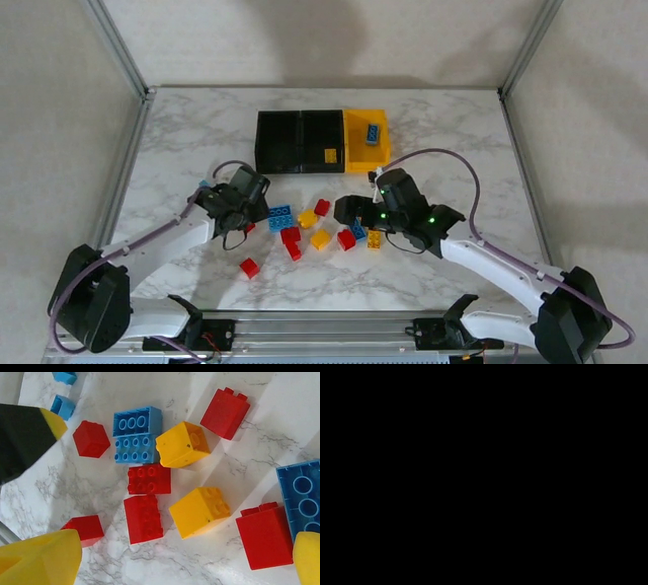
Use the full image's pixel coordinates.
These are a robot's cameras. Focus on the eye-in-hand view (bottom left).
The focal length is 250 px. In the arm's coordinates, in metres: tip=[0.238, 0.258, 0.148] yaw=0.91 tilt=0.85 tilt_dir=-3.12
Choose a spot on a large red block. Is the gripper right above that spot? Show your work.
Large red block: at (265, 534)
Where the gripper would land: (273, 522)
Gap right in the picture ≈ -0.006 m
Gap up in the picture ≈ -0.009 m
Picture right, in the arm's axes = (cos(yaw), sin(yaw)) = (cos(0.91), sin(0.91)) = (0.614, 0.790)
Picture up, in the arm's axes = (-sin(yaw), cos(yaw)) = (-0.790, 0.614)
Move = gap right × picture right + gap up × picture up = -0.006 × (0.614, 0.790) + (-0.009) × (-0.790, 0.614) = (0.003, -0.010) m
New position = tip + move = (0.238, 0.258) + (0.003, -0.010) = (0.241, 0.248) m
Length of the move = √(0.003² + (-0.010)²) = 0.010 m
Lined up (within 0.02 m)? 0.010 < 0.02, so yes
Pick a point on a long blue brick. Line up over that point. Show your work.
Long blue brick: at (306, 499)
Where the gripper would land: (273, 522)
Gap right in the picture ≈ 0.021 m
Gap up in the picture ≈ 0.017 m
Picture right, in the arm's axes = (cos(yaw), sin(yaw)) = (cos(0.91), sin(0.91)) = (0.614, 0.790)
Picture up, in the arm's axes = (-sin(yaw), cos(yaw)) = (-0.790, 0.614)
Move = gap right × picture right + gap up × picture up = 0.021 × (0.614, 0.790) + 0.017 × (-0.790, 0.614) = (-0.001, 0.027) m
New position = tip + move = (0.238, 0.258) + (-0.001, 0.027) = (0.237, 0.285) m
Length of the move = √((-0.001)² + 0.027²) = 0.027 m
Lined up before the move (within 0.02 m)? 0.027 ≥ 0.02, so no
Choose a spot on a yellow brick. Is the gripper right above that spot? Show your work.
Yellow brick: at (200, 511)
Where the gripper would land: (273, 522)
Gap right in the picture ≈ -0.061 m
Gap up in the picture ≈ 0.006 m
Picture right, in the arm's axes = (cos(yaw), sin(yaw)) = (cos(0.91), sin(0.91)) = (0.614, 0.790)
Picture up, in the arm's axes = (-sin(yaw), cos(yaw)) = (-0.790, 0.614)
Move = gap right × picture right + gap up × picture up = -0.061 × (0.614, 0.790) + 0.006 × (-0.790, 0.614) = (-0.042, -0.045) m
New position = tip + move = (0.238, 0.258) + (-0.042, -0.045) = (0.196, 0.213) m
Length of the move = √((-0.042)² + (-0.045)²) = 0.062 m
Lined up (within 0.02 m)? 0.062 ≥ 0.02, so no
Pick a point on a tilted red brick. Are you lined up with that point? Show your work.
Tilted red brick: at (225, 412)
Where the gripper would land: (273, 522)
Gap right in the picture ≈ -0.042 m
Gap up in the picture ≈ 0.094 m
Picture right, in the arm's axes = (cos(yaw), sin(yaw)) = (cos(0.91), sin(0.91)) = (0.614, 0.790)
Picture up, in the arm's axes = (-sin(yaw), cos(yaw)) = (-0.790, 0.614)
Move = gap right × picture right + gap up × picture up = -0.042 × (0.614, 0.790) + 0.094 × (-0.790, 0.614) = (-0.100, 0.025) m
New position = tip + move = (0.238, 0.258) + (-0.100, 0.025) = (0.138, 0.283) m
Length of the move = √((-0.100)² + 0.025²) = 0.103 m
Lined up (within 0.02 m)? 0.103 ≥ 0.02, so no
